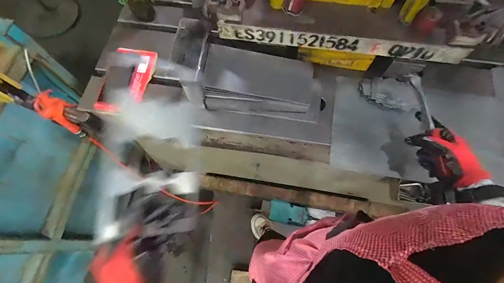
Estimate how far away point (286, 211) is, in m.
1.246
